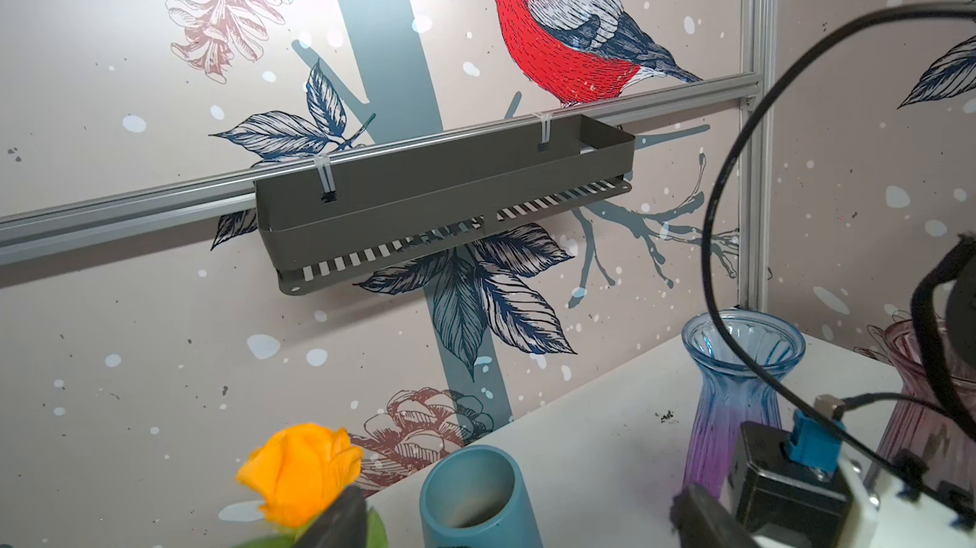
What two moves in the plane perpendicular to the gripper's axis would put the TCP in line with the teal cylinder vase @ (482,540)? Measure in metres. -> 0.02 to the left, 0.17 down
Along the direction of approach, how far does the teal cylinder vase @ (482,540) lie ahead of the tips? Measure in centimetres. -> 10
